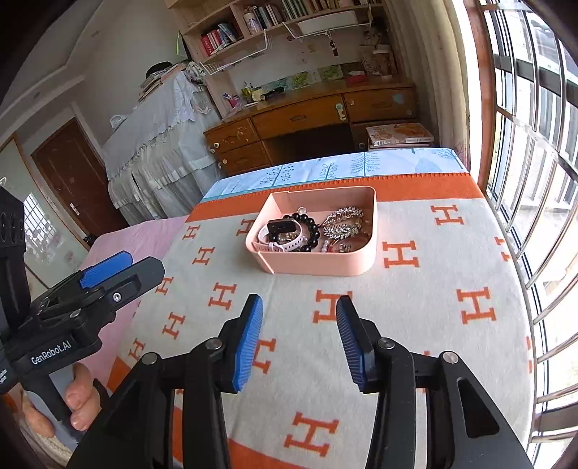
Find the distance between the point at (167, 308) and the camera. approximately 34.8 cm
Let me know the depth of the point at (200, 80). approximately 106.6 cm
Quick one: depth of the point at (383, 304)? approximately 23.7 cm
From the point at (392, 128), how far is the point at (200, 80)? approximately 124.9 cm
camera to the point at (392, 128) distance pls approximately 76.0 cm
